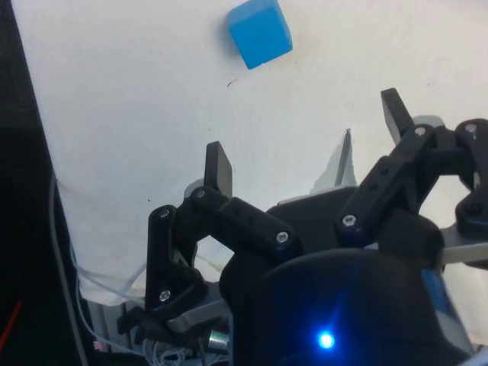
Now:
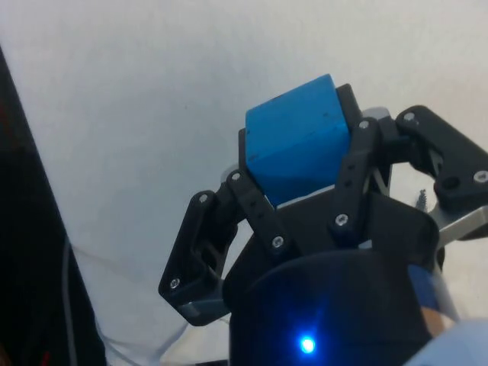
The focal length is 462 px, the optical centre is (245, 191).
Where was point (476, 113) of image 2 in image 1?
[385, 66]
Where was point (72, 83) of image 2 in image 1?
[67, 30]
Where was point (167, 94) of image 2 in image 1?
[146, 42]
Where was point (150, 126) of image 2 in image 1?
[131, 70]
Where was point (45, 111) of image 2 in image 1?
[42, 54]
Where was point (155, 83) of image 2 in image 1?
[136, 32]
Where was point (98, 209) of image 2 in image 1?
[83, 144]
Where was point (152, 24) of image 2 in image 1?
out of view
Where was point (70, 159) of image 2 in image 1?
[61, 98]
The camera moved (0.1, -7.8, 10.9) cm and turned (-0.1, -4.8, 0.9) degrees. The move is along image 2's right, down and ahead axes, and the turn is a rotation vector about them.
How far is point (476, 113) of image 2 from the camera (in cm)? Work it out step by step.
Same point in image 1: (385, 66)
Lens distortion: small
Corrected for the turn = (385, 66) rotated by (0.1, 4.8, -0.9) degrees = (426, 59)
Disparity in y = 59 - 113 = -54 px
Pixels from centre = 59 - 191 = -132 px
Depth = (focal length · move down - pixels from centre · move ahead) / disparity = (462 · (-7.8) - (-132) · 10.9) / (-54) = (-3603.6 - (-1438.8)) / (-54) = -2164.8 / (-54) = 40.1 cm
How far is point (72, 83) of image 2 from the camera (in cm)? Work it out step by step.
Same point in image 1: (67, 30)
Lens distortion: small
Corrected for the turn = (67, 30) rotated by (0.1, 4.8, -0.9) degrees = (108, 36)
Disparity in y = 36 - 83 = -47 px
Pixels from centre = 36 - 191 = -155 px
Depth = (focal length · move down - pixels from centre · move ahead) / disparity = (462 · (-7.8) - (-155) · 10.9) / (-47) = (-3603.6 - (-1689.5)) / (-47) = -1914.1 / (-47) = 40.7 cm
